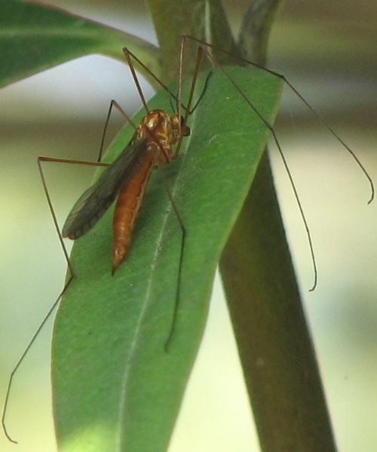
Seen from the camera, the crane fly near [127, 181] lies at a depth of 9.9 cm.
